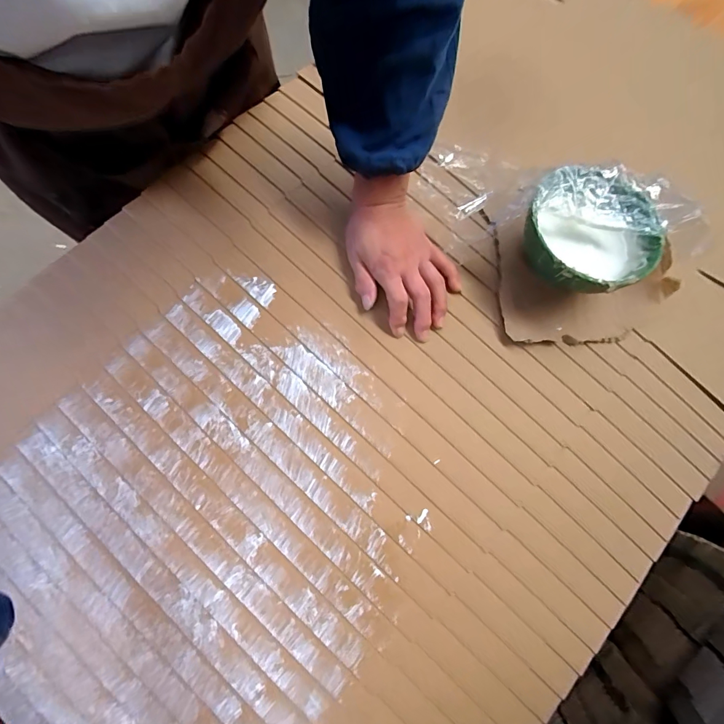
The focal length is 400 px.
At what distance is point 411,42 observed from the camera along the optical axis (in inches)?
12.95

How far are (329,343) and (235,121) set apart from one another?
327 mm

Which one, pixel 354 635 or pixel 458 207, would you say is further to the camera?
pixel 458 207

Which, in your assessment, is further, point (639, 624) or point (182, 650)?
point (639, 624)

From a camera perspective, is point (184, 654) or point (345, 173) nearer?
point (184, 654)

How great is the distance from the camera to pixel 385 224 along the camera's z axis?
0.431m

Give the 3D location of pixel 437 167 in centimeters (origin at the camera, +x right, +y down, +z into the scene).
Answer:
(9.3, -24.1, 50.2)

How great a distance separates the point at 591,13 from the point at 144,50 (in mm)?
1122

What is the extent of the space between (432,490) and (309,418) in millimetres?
143

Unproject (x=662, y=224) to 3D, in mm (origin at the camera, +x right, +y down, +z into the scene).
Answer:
(298, -136, 401)

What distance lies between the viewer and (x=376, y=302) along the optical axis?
17.31 inches

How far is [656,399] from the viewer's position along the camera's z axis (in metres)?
0.442

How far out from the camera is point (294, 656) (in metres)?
0.369

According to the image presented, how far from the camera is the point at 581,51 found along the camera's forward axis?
3.106 feet

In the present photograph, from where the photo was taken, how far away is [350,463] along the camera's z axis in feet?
1.327

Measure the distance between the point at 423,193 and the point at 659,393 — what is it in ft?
1.147

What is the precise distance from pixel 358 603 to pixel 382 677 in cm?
6.7

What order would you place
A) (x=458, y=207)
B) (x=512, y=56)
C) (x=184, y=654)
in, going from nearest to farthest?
(x=184, y=654), (x=458, y=207), (x=512, y=56)

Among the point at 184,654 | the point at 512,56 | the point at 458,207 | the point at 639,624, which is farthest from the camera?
the point at 512,56

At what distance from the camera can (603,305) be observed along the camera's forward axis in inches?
17.83

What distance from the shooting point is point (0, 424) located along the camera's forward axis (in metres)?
0.414

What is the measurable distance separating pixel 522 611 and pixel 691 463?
24.4 cm

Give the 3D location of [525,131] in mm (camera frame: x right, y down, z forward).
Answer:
(439, -617, 1084)
